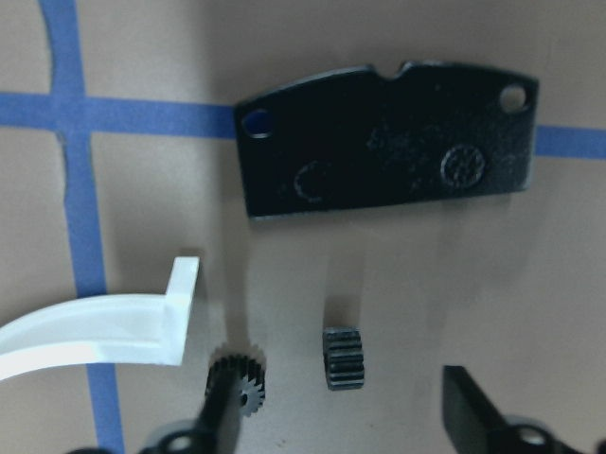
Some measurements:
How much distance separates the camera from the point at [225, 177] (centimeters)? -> 13.8 cm
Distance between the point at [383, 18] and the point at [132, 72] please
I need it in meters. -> 0.073 m
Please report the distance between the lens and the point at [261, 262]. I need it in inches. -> 5.9 in
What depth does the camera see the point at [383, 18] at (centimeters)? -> 12.5 cm
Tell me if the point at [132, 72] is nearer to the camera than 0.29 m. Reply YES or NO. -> YES
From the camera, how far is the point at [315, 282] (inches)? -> 6.1 in
